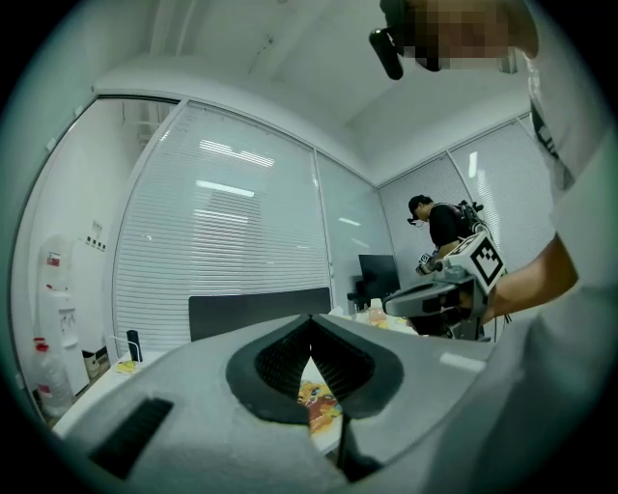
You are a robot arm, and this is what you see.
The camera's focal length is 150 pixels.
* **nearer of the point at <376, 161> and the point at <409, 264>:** The point at <409, 264>
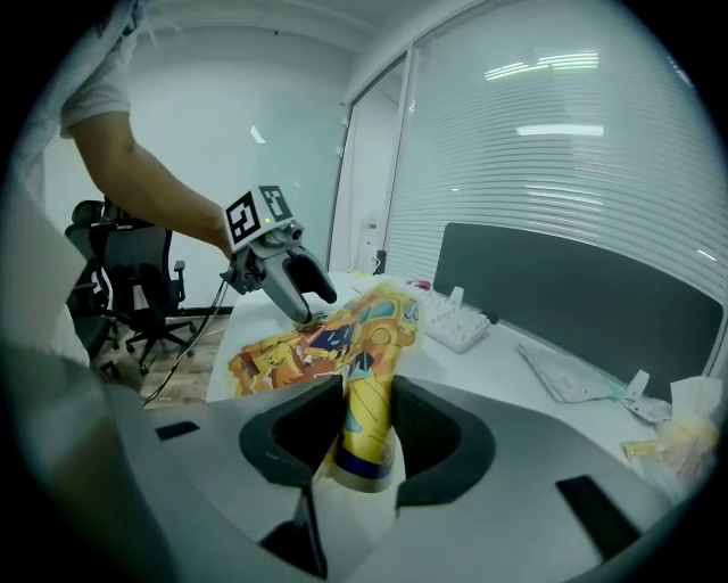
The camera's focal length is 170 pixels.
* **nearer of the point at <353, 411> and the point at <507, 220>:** The point at <353, 411>
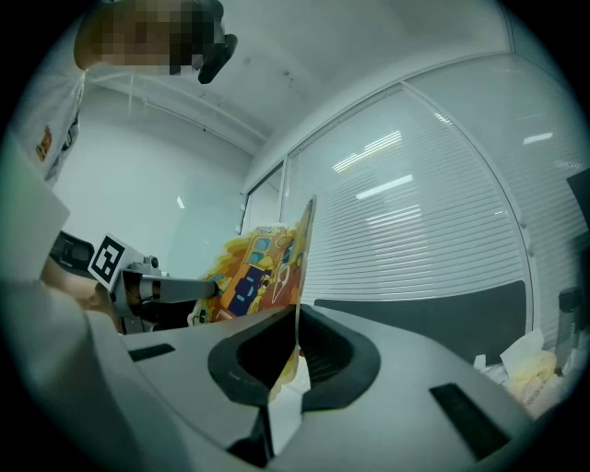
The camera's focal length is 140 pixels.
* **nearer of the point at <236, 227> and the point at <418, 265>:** The point at <418, 265>
